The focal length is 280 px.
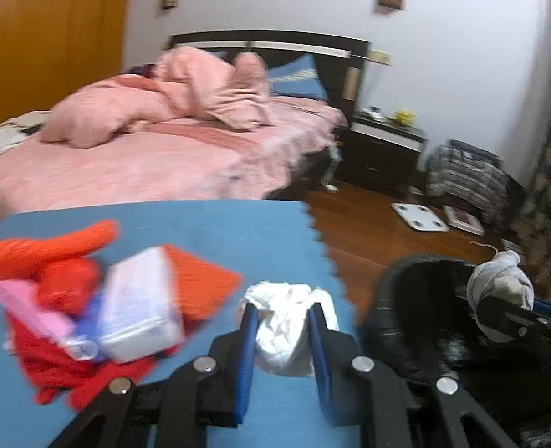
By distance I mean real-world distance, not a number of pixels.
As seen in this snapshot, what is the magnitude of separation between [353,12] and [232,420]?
2.394 metres

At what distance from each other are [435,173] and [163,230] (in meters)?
1.856

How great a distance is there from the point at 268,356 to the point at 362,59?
220.0 cm

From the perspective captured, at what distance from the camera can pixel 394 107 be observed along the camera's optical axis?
186.4 centimetres

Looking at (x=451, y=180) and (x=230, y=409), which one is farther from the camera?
(x=451, y=180)

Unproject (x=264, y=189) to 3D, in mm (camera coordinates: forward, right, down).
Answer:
(1021, -41, -125)

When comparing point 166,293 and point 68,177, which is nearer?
point 166,293

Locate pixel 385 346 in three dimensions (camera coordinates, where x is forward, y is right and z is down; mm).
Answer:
(220, 98, 108)

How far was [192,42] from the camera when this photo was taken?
88.51 inches

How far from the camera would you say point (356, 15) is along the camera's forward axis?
64.76 inches

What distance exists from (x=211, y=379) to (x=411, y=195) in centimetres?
209.1

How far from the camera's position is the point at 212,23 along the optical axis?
2129 mm

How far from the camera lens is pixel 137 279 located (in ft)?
0.697

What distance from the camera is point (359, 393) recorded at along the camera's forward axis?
65 mm

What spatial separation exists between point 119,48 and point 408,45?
318.7 cm

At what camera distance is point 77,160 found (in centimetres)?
70.0

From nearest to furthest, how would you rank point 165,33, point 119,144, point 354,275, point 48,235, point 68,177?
point 48,235 → point 68,177 → point 119,144 → point 354,275 → point 165,33

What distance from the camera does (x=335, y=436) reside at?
169mm

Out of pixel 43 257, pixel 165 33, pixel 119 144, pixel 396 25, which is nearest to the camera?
pixel 43 257

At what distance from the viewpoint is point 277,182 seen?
3.624ft

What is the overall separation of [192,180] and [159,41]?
2810mm

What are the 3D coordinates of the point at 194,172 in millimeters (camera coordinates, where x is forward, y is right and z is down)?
(716, -214, -138)

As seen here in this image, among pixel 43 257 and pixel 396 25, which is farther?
pixel 396 25
